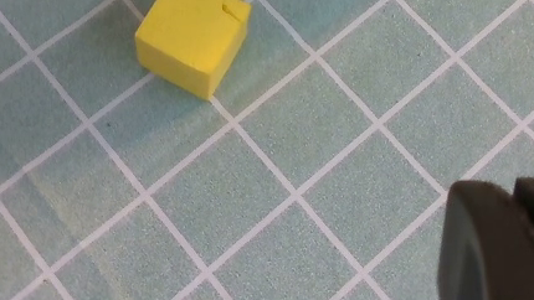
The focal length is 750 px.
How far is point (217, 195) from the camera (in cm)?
32.2
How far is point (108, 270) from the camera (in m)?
0.309
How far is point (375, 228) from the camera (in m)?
0.319
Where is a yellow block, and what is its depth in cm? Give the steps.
Position in the image: (193, 31)
Opposite edges: (150, 11), (234, 56)
Size in the image = √((234 - 150)² + (56 - 11)²) = 95 px
True size ≈ 4.2 cm
Distance = focal length · true size / size in the image = 750 · 4.2 / 95 = 33.2 cm
